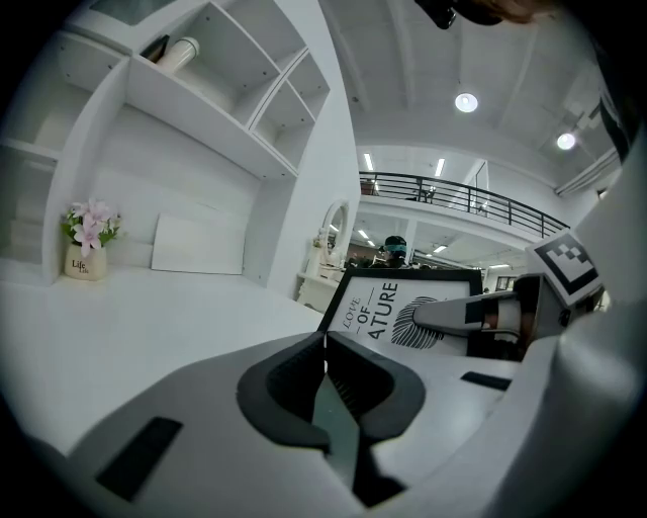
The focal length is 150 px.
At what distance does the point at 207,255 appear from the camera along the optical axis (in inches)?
21.47

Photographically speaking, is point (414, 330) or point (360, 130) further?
point (360, 130)

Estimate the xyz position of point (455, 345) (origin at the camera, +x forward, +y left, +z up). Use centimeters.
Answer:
(11.4, -13.5, -8.9)

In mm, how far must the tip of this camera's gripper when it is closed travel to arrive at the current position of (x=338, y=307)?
123

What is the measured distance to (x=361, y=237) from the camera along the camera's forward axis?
5494 mm

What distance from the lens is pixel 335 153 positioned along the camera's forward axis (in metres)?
1.262

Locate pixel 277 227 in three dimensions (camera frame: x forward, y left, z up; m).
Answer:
(0.625, 0.193, 0.133)

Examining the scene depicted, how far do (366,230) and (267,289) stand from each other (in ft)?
16.777

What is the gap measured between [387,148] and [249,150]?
5048 mm

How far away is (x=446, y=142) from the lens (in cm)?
277.5

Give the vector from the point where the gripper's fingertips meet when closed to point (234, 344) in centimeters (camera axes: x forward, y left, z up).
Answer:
(12.1, 16.8, -10.2)

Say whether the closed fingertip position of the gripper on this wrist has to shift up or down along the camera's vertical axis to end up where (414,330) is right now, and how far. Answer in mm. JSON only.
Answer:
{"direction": "down", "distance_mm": 24}

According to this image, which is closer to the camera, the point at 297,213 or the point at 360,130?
the point at 297,213

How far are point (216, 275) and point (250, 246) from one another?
0.205m

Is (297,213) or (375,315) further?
(297,213)

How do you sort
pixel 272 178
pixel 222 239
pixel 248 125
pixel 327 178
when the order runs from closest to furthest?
pixel 248 125 < pixel 222 239 < pixel 272 178 < pixel 327 178

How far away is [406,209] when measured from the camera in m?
3.344

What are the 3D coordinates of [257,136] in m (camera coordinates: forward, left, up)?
(0.391, 0.212, 0.394)

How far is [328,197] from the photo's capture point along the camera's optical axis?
1.362 metres

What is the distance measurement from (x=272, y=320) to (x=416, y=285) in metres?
0.344

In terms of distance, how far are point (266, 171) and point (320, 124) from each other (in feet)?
2.551

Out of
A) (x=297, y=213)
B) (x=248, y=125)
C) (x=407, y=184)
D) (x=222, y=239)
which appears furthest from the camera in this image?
(x=407, y=184)

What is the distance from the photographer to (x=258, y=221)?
68.5 cm

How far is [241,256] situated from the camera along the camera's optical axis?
0.695 m

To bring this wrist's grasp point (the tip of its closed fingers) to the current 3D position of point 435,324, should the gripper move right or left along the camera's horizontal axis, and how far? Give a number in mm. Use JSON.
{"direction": "right", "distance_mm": 96}

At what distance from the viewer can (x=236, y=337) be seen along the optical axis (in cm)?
25.4

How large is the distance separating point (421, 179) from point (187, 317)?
4.818 m
